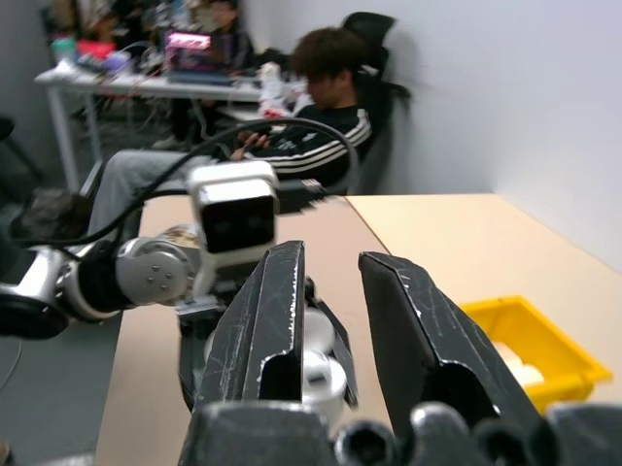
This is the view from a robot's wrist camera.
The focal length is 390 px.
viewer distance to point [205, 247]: 21 centimeters
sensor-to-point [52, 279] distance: 31 centimeters
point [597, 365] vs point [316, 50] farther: point [316, 50]
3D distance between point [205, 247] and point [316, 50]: 102 centimeters
